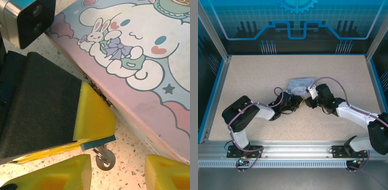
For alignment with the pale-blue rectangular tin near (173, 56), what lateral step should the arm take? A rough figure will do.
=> Right by 0.03 m
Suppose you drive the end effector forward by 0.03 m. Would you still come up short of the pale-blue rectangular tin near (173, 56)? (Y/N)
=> Y
